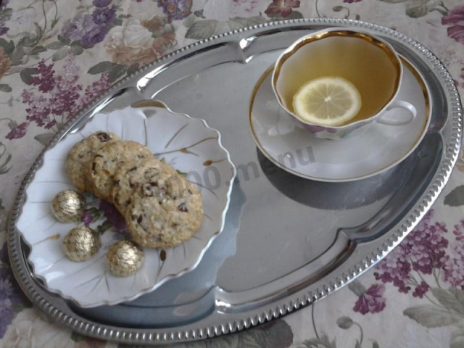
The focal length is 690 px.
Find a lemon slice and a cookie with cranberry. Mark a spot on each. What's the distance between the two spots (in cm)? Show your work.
Lemon slice: at (327, 101), depth ≈ 57.2 cm
Cookie with cranberry: at (85, 157), depth ≈ 56.4 cm
Difference across the image ≈ 20.5 cm
Depth difference = 57.2 - 56.4 = 0.8 cm
Straight-line distance = sqrt(difference across the image^2 + depth difference^2) = sqrt(20.5^2 + 0.8^2) = 20.5 cm
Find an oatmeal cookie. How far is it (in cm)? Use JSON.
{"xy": [164, 211], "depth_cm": 52.0}
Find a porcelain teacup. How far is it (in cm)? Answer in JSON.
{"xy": [349, 67], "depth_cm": 58.2}
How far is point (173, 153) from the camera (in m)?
0.579
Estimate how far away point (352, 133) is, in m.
0.539
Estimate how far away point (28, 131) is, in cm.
67.0
